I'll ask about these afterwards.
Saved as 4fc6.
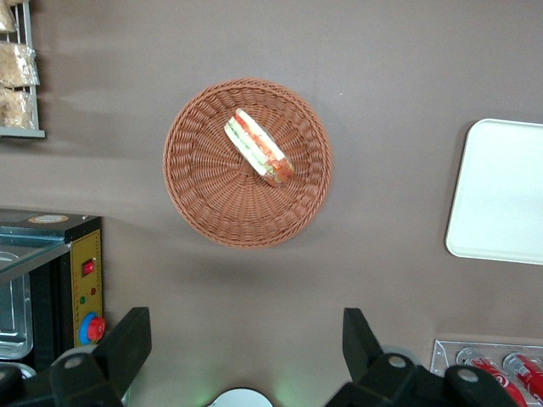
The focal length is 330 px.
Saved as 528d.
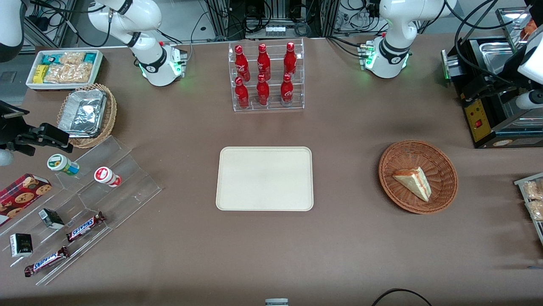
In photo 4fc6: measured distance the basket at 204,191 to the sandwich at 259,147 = 16 centimetres
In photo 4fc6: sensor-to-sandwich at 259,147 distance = 51 centimetres
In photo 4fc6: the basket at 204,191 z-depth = 62 centimetres
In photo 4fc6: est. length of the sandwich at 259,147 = 15 centimetres
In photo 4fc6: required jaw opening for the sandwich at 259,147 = 5 centimetres
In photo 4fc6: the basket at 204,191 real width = 30 centimetres
